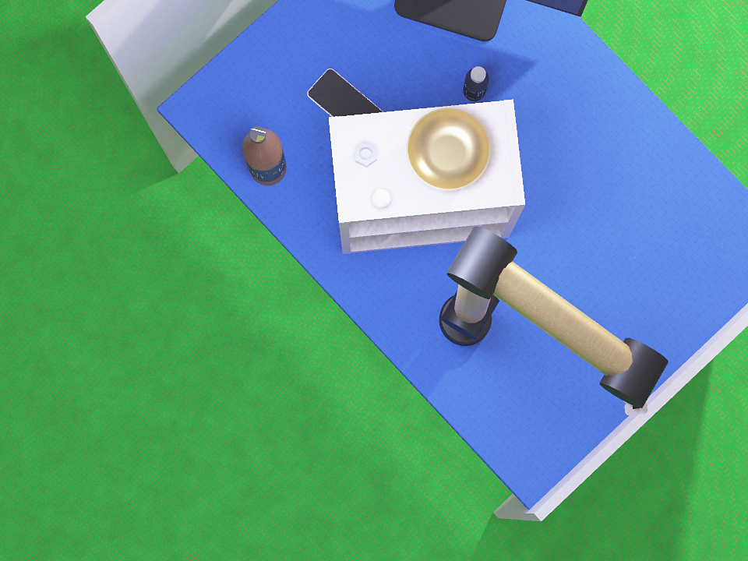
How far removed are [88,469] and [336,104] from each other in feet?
4.35

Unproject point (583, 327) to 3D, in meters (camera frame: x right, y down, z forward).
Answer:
(0.334, 0.075, 2.582)

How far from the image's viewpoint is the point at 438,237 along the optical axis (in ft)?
10.76

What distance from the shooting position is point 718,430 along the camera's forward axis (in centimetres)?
413.7

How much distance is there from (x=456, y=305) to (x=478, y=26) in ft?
2.21

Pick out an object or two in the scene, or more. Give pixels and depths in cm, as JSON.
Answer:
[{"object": "phone", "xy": [340, 97], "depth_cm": 332.9}, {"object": "bottle", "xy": [264, 156], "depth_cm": 309.9}]

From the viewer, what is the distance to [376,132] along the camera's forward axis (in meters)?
2.96

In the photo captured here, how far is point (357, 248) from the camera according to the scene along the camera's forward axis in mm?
3277

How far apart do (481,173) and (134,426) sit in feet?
5.16

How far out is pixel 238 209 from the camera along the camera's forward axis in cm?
421.6

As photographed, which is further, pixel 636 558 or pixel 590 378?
pixel 636 558

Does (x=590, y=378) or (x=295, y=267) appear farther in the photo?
(x=295, y=267)

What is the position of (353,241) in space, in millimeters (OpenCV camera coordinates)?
(-42, -79, 3279)

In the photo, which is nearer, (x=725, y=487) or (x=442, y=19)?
(x=442, y=19)

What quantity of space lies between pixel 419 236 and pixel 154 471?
1.21 meters

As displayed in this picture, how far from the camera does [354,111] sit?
3.33m

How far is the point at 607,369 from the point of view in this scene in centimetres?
261.0

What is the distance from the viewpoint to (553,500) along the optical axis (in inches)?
120.52
